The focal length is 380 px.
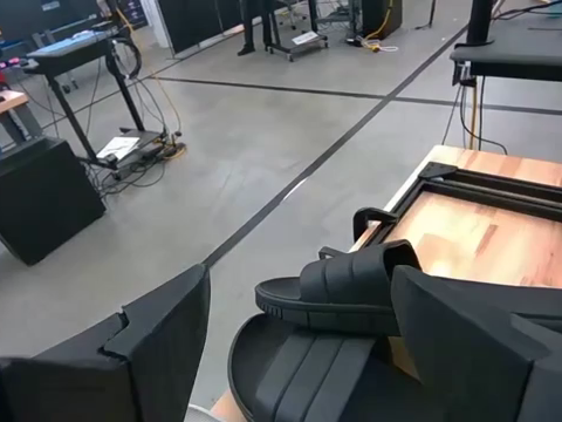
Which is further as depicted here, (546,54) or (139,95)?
(139,95)

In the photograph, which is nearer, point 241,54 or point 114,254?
point 114,254

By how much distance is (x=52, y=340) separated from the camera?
5.833ft

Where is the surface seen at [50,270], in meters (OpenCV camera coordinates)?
(-1.385, 0.356, 2.216)

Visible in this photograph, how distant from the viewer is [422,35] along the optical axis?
13.128 feet

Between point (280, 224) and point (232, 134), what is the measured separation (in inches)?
51.67

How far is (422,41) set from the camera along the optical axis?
12.722 feet

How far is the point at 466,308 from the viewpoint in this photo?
7.8 cm

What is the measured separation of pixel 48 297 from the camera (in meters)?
2.030

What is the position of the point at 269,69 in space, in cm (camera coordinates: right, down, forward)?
(-12.8, -156.7, 422.0)

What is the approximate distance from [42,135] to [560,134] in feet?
10.470

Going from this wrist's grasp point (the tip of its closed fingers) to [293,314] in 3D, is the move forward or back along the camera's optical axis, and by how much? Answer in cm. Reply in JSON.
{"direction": "forward", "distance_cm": 25.9}

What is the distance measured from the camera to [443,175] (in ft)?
2.550

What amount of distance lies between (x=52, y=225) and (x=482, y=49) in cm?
242.0

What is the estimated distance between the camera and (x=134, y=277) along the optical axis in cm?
202.1

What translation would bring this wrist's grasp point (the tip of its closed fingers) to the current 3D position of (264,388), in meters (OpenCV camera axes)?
(-0.021, 0.131, 0.210)

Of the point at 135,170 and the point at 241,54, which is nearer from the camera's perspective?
the point at 135,170

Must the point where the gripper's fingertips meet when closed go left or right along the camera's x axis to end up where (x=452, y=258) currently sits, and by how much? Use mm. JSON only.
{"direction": "right", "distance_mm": 276}

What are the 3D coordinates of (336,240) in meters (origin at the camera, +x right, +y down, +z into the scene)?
(0.278, 0.151, 1.924)

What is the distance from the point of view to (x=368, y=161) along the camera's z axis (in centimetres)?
241.6

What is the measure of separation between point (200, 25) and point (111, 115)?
7.127 feet

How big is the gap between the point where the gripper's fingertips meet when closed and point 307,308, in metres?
0.264

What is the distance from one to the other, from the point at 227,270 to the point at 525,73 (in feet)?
4.811

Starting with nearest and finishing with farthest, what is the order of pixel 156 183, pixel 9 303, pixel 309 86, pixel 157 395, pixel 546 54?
pixel 157 395
pixel 546 54
pixel 9 303
pixel 156 183
pixel 309 86

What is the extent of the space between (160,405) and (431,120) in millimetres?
2862

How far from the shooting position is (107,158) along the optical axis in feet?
9.596

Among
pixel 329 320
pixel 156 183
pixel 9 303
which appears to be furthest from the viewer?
pixel 156 183
